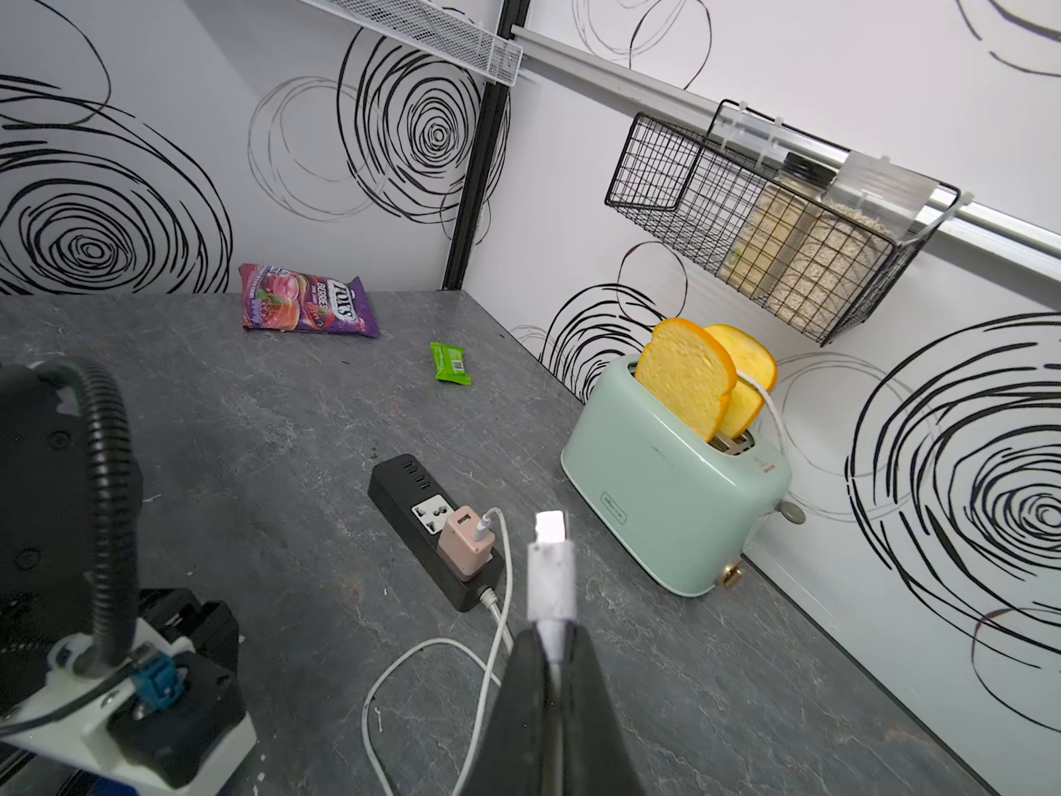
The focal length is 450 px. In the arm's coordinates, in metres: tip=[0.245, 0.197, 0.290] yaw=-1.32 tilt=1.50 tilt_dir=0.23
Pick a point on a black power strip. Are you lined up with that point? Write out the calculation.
Black power strip: pixel (415, 504)
Where the gripper would land if it went straight down: (554, 650)
Gap right in the picture ≈ -0.060 m
Gap up in the picture ≈ 0.261 m
Picture right, in the arm's axes = (cos(yaw), sin(yaw)) = (cos(-1.32), sin(-1.32)) = (0.248, -0.969)
Picture up, in the arm's axes = (-sin(yaw), cos(yaw)) = (0.969, 0.248)
Move = gap right × picture right + gap up × picture up = -0.060 × (0.248, -0.969) + 0.261 × (0.969, 0.248) = (0.238, 0.123) m
Target = tip + move = (0.245, 0.197) + (0.238, 0.123) = (0.483, 0.320) m
Distance to move = √(0.238² + 0.123²) = 0.268 m
Lined up (within 0.02 m)? 0.268 ≥ 0.02, so no
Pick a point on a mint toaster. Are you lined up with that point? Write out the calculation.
Mint toaster: pixel (680, 493)
Where the gripper would land if it went straight down: (554, 650)
Gap right in the picture ≈ 0.186 m
Gap up in the picture ≈ 0.280 m
Picture right, in the arm's axes = (cos(yaw), sin(yaw)) = (cos(-1.32), sin(-1.32)) = (0.248, -0.969)
Picture up, in the arm's axes = (-sin(yaw), cos(yaw)) = (0.969, 0.248)
Move = gap right × picture right + gap up × picture up = 0.186 × (0.248, -0.969) + 0.280 × (0.969, 0.248) = (0.317, -0.111) m
Target = tip + move = (0.245, 0.197) + (0.317, -0.111) = (0.562, 0.086) m
Distance to move = √(0.317² + (-0.111)²) = 0.336 m
Lined up (within 0.02 m)? 0.336 ≥ 0.02, so no
